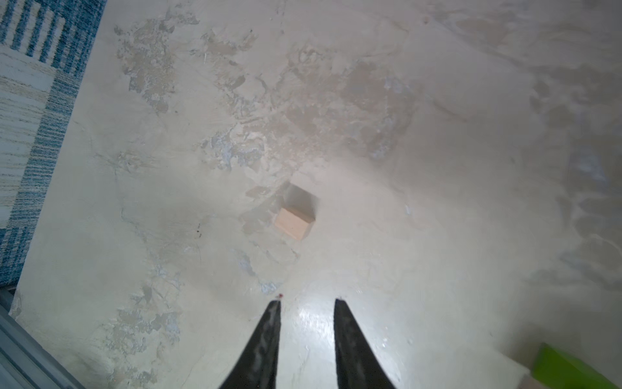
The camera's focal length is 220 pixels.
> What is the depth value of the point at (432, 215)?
About 0.200 m
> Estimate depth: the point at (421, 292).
About 0.201 m
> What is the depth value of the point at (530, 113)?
About 0.185 m
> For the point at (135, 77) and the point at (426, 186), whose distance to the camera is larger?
The point at (135, 77)
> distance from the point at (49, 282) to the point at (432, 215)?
About 0.509 m
